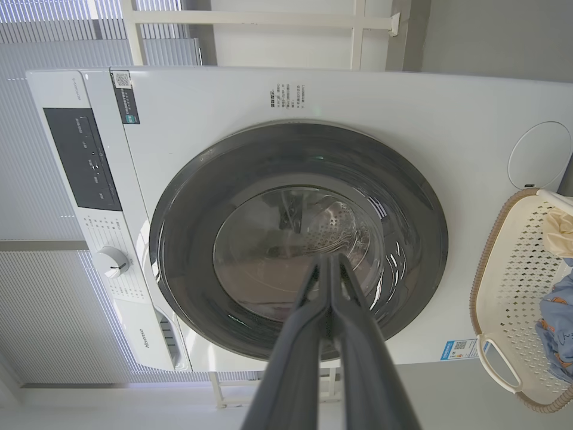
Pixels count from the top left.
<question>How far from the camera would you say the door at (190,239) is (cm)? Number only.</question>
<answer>45.8</answer>
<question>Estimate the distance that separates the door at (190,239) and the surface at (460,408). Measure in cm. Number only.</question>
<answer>84.5</answer>
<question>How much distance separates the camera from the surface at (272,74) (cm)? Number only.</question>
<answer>36.1</answer>
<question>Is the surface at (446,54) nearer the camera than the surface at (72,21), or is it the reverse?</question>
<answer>surface at (446,54)</answer>
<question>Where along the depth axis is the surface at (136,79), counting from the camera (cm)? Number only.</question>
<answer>37.7</answer>
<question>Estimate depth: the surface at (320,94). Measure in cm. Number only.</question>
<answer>36.8</answer>
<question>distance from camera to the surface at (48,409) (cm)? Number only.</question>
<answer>173.9</answer>
